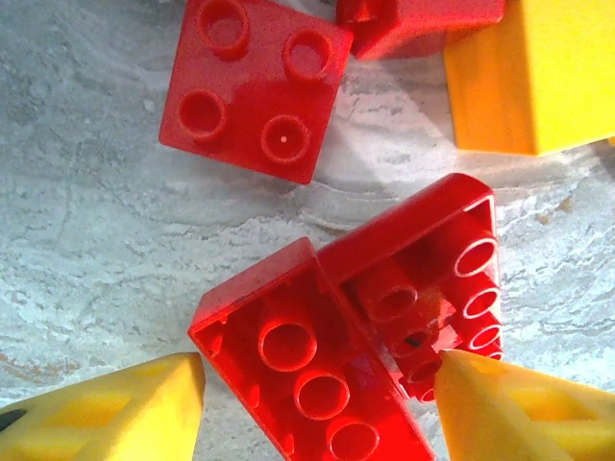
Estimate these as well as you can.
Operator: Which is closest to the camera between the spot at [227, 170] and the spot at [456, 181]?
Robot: the spot at [456, 181]
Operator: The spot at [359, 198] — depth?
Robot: 10.1 centimeters
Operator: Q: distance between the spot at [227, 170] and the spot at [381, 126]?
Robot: 4.1 centimeters
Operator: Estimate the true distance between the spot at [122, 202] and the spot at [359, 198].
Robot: 6.1 centimeters
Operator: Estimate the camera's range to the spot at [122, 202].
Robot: 9.4 centimeters
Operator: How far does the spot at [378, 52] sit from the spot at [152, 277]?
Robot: 7.8 centimeters
